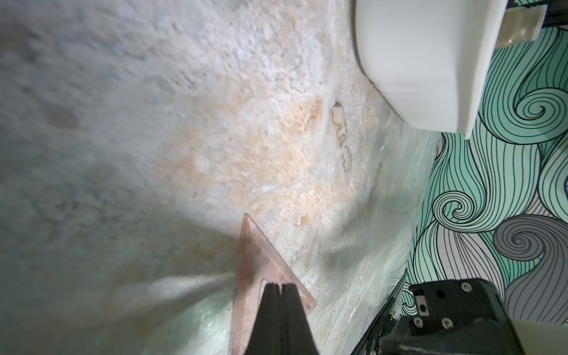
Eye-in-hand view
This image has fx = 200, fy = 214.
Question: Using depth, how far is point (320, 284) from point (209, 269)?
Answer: ~117mm

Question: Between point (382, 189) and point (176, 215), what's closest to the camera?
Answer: Point (176, 215).

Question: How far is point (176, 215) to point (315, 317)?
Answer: My estimate is 161mm.

